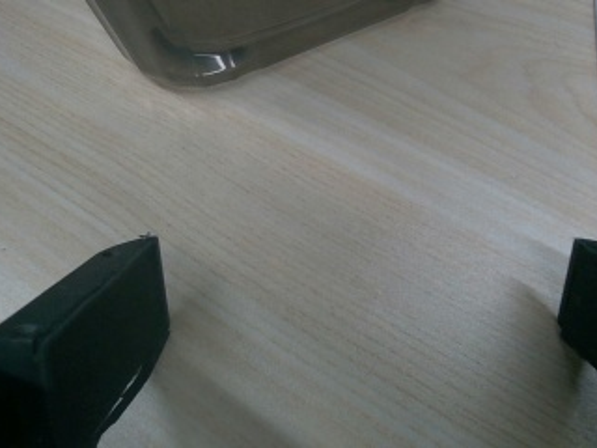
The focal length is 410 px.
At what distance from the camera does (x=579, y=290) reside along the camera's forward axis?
7.5cm

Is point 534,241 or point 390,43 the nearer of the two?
point 534,241

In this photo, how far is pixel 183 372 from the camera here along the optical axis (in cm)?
9.3

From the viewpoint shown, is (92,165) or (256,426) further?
(92,165)

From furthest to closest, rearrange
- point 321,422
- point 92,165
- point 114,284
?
1. point 92,165
2. point 321,422
3. point 114,284

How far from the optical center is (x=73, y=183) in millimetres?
119

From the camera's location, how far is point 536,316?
0.306 feet

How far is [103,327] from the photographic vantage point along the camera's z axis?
62mm

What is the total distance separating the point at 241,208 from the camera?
0.367 feet

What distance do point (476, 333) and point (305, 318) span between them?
41mm

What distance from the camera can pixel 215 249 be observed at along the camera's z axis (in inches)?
4.21

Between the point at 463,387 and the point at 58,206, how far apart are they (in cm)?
11.4

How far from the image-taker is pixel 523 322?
9.3 centimetres

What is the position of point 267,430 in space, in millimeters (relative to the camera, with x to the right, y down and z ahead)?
(-6, 44, 87)

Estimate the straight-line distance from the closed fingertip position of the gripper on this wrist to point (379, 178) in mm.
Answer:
21

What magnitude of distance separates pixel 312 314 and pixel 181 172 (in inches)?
2.19

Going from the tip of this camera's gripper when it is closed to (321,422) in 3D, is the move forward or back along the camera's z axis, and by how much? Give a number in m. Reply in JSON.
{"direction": "back", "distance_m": 0.025}

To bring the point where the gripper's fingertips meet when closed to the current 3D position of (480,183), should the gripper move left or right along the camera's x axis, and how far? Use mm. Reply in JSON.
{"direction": "right", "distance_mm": 35}

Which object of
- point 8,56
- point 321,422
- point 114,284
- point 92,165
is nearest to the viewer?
point 114,284

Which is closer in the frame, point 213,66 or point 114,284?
point 114,284

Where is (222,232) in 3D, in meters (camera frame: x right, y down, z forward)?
(-0.020, 0.002, 0.109)

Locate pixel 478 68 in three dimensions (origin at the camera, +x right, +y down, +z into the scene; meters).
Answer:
(0.060, -0.052, 0.131)

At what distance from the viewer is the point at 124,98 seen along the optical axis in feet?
0.436

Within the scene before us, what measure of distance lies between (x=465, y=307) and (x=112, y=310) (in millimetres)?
76

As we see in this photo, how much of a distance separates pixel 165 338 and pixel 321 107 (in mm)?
80

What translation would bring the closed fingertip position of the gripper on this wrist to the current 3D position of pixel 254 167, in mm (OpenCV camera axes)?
(-29, -23, 6)

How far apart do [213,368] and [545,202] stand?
9.6 cm
